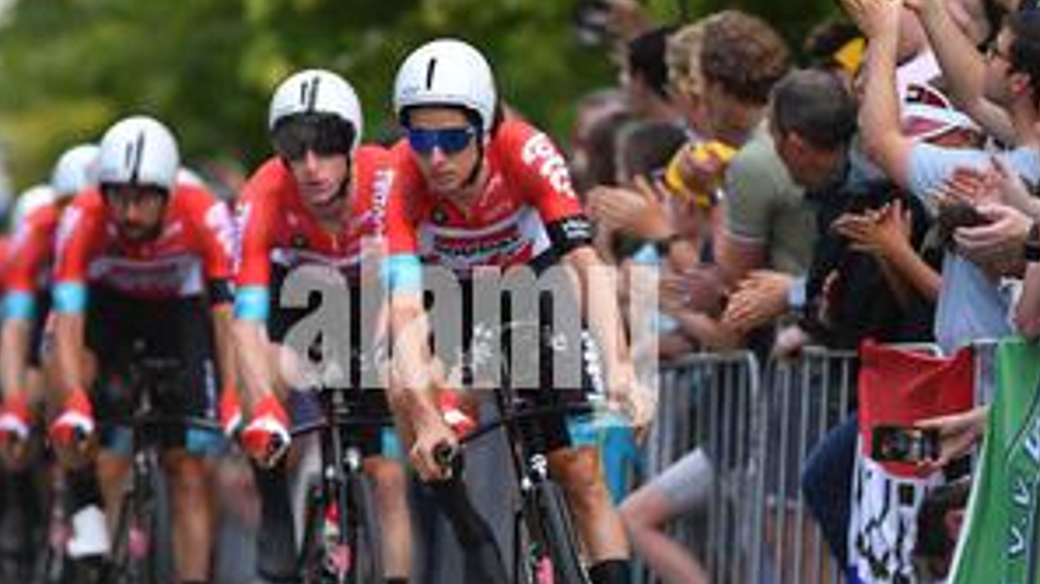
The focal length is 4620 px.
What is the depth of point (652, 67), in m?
17.734
